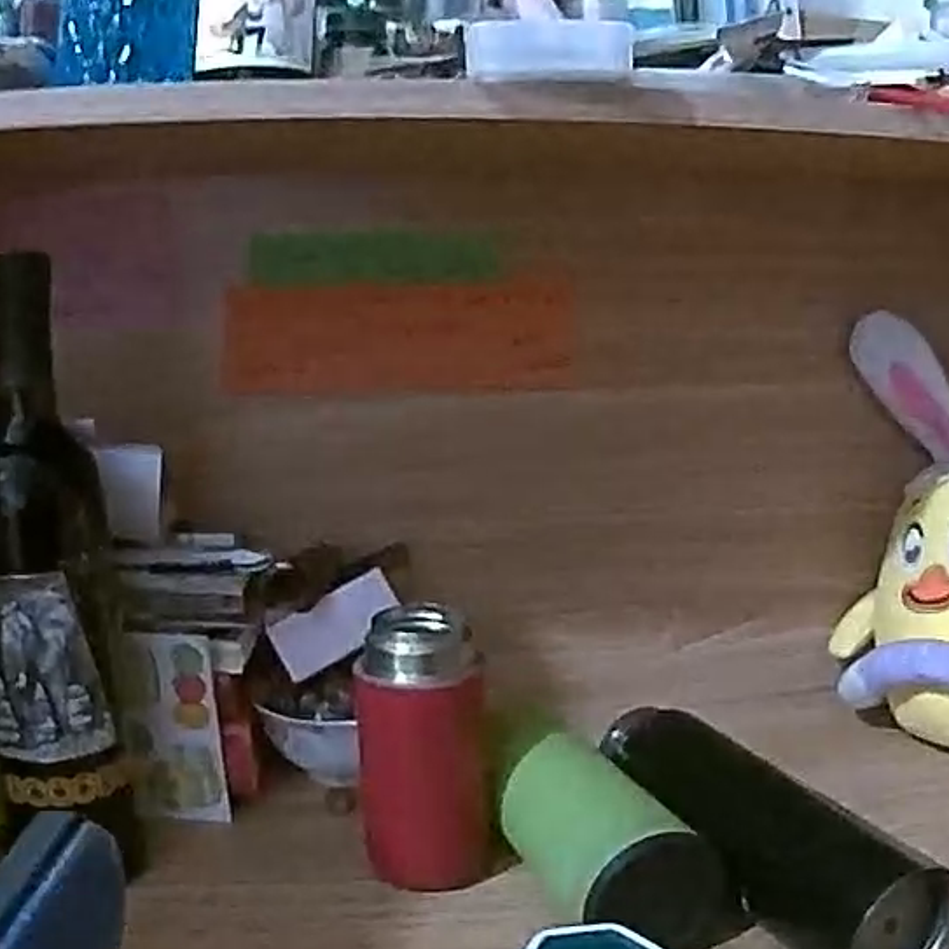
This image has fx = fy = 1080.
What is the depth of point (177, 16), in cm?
38.9
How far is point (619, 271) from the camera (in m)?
0.633
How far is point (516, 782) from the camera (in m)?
0.483
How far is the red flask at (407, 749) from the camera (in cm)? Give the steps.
True size ≈ 6.0 cm
Edges: (359, 752), (491, 744)
Size in pixels = √((491 - 359)² + (752 - 744)²) = 132 px
Depth = focal length × true size / size in pixels = 1080 × 6.0 / 132 = 49.1 cm
